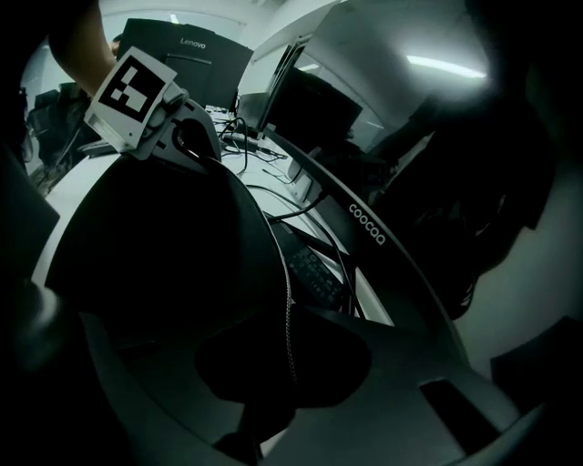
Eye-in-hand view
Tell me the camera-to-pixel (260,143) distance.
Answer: Around 51.1 cm.
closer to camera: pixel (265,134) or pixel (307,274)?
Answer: Going with pixel (307,274).
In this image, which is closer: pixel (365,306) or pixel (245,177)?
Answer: Pixel (365,306).
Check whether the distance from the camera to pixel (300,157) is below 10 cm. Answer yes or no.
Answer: No
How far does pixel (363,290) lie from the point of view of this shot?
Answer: Roughly 19.1 cm from the viewpoint.
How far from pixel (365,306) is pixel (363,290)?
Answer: Just about 2.5 cm.
